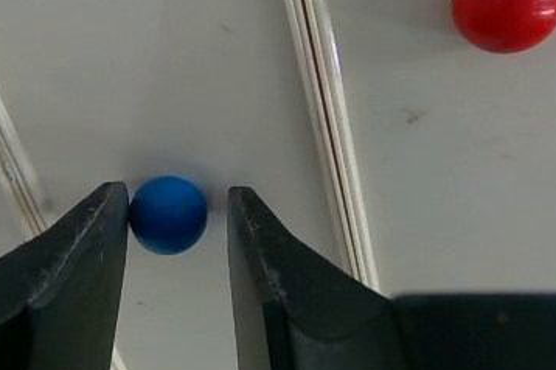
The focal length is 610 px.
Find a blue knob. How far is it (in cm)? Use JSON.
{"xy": [166, 204], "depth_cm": 14.2}
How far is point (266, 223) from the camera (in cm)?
11.4
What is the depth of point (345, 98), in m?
0.131
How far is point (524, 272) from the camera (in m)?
0.145
